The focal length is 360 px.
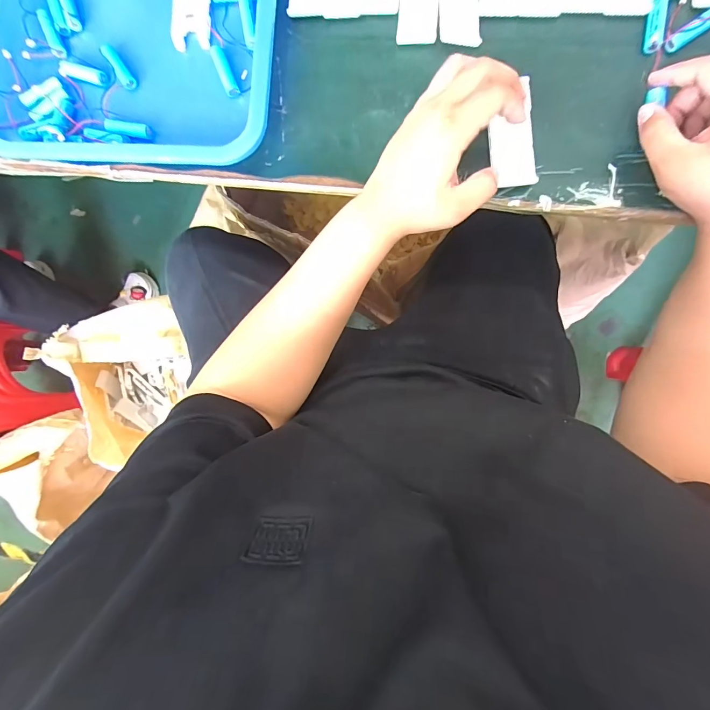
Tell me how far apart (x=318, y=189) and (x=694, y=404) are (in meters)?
0.412

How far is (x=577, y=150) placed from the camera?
0.341m

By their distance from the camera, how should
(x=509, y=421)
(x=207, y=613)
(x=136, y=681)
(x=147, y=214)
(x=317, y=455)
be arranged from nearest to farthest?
(x=136, y=681) → (x=207, y=613) → (x=317, y=455) → (x=509, y=421) → (x=147, y=214)

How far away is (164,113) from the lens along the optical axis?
39.1 centimetres

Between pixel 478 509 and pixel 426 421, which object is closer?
pixel 478 509

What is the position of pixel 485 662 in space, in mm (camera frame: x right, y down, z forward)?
(60, 141, 164)

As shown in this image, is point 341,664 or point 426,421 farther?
point 426,421

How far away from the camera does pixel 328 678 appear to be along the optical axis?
155 mm

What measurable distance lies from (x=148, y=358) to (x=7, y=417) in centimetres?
44.9

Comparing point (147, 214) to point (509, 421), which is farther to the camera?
point (147, 214)

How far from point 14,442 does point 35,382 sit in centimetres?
66.9

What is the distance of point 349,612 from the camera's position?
6.98 inches

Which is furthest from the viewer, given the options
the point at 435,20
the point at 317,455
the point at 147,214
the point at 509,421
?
the point at 147,214

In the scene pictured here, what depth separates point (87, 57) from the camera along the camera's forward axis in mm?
405

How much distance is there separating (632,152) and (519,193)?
4.25 inches

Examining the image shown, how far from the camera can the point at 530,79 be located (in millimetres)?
339

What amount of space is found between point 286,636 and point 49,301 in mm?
1046

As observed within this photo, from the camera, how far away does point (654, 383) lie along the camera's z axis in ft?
1.142

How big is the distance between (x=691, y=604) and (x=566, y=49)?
1.479 feet

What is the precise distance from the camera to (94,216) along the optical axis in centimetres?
122.3

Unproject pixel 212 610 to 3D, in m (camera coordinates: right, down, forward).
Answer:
(-0.070, 0.125, 0.174)

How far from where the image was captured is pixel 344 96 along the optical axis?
373 millimetres

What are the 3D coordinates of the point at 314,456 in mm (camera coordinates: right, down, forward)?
(-31, 78, 275)
